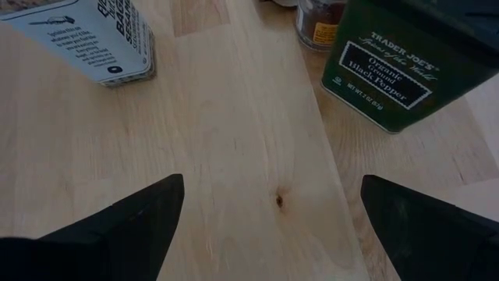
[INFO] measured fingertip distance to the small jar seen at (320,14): 10.0 centimeters.
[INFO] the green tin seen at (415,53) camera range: 9.7 centimeters.
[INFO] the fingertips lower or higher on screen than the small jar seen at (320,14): Lower.
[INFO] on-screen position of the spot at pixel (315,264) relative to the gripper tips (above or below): Below.
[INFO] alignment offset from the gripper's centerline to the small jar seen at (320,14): 2.8 centimeters to the right, then 7.5 centimeters up.
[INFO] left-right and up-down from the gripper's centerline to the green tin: 5.3 centimeters to the right, then 5.5 centimeters up.
